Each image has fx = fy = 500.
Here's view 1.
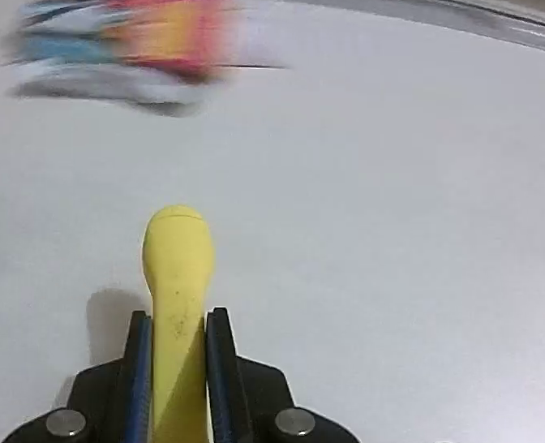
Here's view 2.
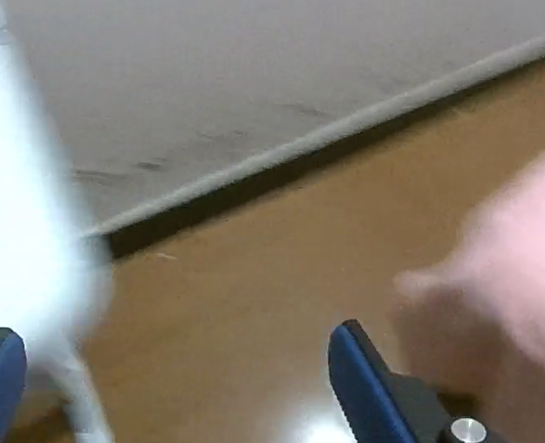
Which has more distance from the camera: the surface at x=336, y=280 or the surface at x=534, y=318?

The surface at x=336, y=280 is further.

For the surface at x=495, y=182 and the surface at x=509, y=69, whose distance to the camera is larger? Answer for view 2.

The surface at x=509, y=69 is more distant.

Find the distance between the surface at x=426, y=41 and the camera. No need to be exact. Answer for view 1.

It's 11 in away.

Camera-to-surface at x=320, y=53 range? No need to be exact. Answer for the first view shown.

The surface at x=320, y=53 sits about 11 in away.

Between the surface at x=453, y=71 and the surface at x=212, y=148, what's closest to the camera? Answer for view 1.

The surface at x=212, y=148.

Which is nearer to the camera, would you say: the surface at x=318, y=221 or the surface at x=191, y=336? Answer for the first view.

The surface at x=191, y=336, I think.

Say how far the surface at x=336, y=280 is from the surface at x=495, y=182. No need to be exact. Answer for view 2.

I get 20 in.

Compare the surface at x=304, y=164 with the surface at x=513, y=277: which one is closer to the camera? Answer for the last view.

It's the surface at x=513, y=277.

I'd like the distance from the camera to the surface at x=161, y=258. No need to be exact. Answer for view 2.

Close to 40 in.

